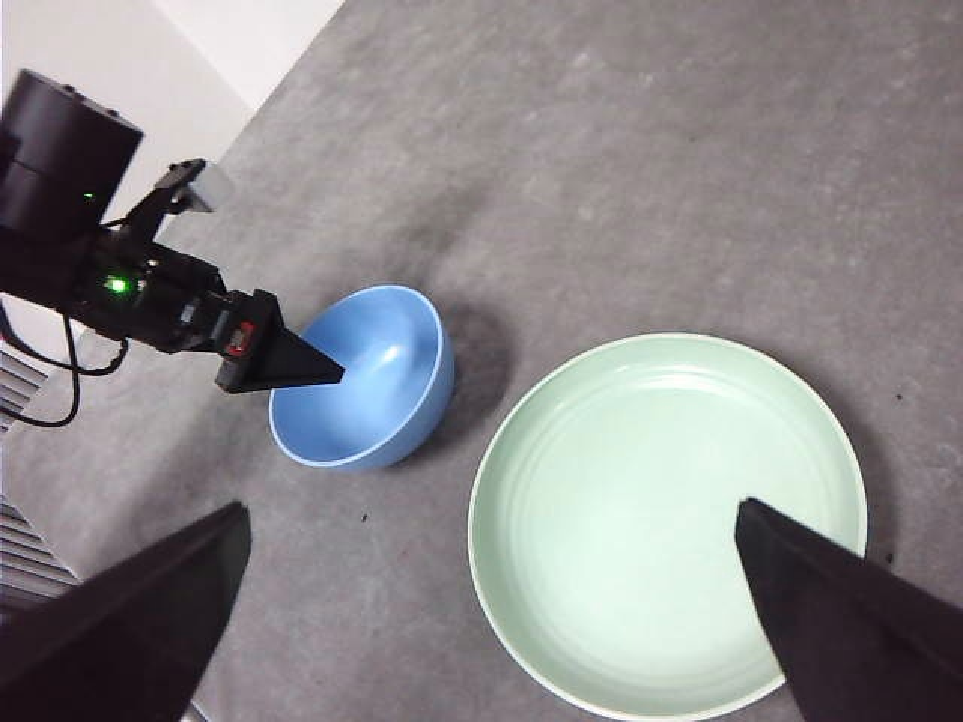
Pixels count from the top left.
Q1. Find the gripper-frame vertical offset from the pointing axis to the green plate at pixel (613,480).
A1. 128 mm down

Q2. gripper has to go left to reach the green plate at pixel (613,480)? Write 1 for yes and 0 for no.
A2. 0

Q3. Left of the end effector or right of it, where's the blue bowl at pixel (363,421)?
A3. left

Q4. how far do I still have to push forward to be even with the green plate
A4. around 224 mm

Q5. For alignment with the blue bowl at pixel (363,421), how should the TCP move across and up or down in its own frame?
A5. 93 mm left / 145 mm down

